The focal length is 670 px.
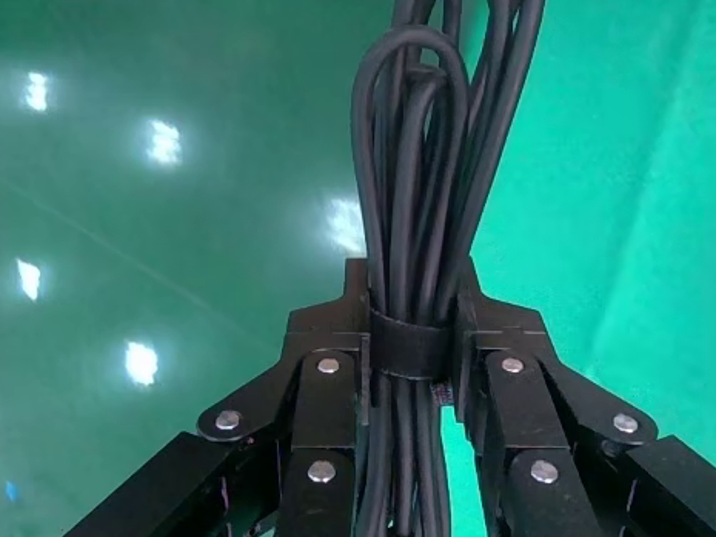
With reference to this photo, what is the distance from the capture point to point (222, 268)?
0.511 m

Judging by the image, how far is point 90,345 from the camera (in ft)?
2.158

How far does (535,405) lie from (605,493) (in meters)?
0.017

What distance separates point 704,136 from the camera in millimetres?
295

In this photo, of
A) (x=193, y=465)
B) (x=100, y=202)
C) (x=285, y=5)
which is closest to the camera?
(x=193, y=465)

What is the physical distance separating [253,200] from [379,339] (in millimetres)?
343

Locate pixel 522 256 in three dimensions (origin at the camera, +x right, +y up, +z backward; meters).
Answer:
(0.089, 0.007, -0.360)

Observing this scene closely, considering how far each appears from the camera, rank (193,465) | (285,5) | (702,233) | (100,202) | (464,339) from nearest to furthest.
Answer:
1. (193,465)
2. (464,339)
3. (702,233)
4. (285,5)
5. (100,202)

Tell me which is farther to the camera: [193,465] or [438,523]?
[438,523]

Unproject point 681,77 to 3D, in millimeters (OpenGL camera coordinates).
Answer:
(145, 86, -296)

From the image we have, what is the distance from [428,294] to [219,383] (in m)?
0.426

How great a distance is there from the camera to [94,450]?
698 millimetres

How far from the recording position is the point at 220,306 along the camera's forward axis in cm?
52.2

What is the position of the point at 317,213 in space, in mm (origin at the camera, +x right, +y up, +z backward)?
(-26, 36, -440)

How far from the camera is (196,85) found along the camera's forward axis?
48.8 centimetres

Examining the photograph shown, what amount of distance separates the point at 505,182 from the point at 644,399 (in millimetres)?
132

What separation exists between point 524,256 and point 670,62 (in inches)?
4.65

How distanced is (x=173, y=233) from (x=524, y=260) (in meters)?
0.298

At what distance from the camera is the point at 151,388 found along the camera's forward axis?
1.994ft

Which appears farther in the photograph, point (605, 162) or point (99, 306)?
point (99, 306)

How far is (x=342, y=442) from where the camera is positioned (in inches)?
3.99

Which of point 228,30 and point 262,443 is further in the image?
point 228,30

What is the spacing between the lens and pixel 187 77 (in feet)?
1.614
